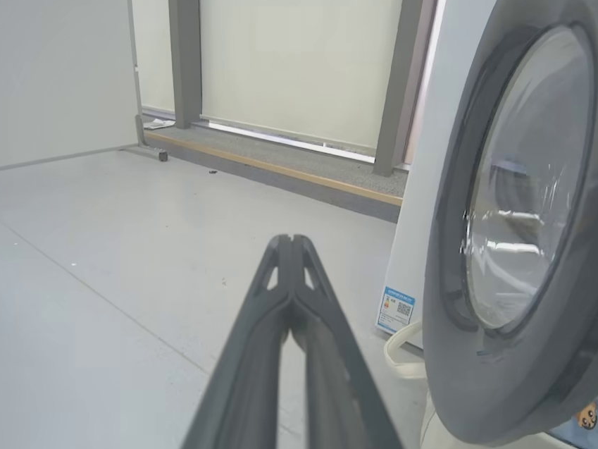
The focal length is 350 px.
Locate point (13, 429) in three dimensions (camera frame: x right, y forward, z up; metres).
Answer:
(-0.468, 0.560, -0.337)

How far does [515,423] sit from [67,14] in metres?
1.93

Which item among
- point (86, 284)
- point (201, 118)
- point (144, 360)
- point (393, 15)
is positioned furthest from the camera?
point (201, 118)

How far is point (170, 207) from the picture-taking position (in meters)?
1.38

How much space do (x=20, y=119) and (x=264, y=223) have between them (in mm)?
1142

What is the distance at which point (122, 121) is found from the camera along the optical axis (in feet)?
5.87

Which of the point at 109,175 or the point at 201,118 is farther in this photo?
the point at 201,118

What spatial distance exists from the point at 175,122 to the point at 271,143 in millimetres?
713

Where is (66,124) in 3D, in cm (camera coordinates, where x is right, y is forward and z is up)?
(-108.7, 157.5, 46.6)

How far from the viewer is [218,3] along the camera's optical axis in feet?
6.11

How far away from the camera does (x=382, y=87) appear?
1585 mm

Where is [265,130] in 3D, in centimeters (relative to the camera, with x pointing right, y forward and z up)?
(-20.5, 203.7, 55.9)

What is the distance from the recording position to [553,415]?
18.9 centimetres

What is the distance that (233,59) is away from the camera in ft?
6.43

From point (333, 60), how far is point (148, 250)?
1226 mm

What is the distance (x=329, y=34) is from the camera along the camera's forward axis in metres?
1.61

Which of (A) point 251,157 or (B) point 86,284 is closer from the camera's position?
(B) point 86,284

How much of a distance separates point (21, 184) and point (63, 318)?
1053 mm

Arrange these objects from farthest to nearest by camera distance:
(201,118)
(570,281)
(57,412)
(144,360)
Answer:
(201,118), (144,360), (57,412), (570,281)

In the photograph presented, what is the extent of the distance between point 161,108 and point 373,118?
1.45 m

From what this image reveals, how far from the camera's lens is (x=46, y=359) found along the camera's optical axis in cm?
69.0

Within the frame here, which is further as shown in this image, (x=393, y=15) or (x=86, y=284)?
(x=393, y=15)

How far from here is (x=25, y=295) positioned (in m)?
0.85
